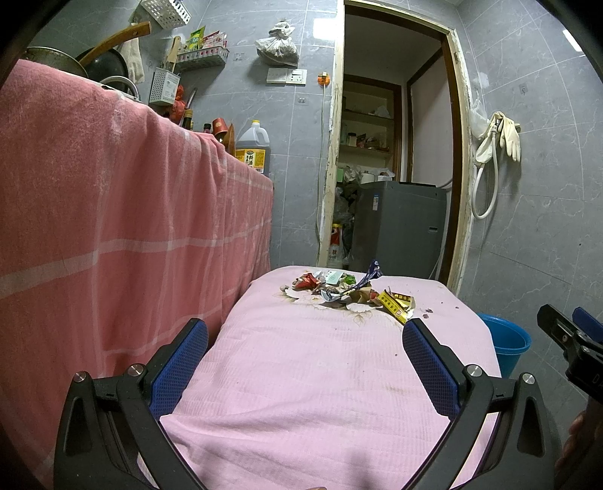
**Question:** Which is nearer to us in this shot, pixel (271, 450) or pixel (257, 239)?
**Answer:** pixel (271, 450)

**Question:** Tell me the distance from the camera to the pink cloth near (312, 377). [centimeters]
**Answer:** 21.9 centimeters

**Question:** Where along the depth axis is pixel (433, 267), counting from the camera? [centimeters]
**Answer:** 134.7 centimeters

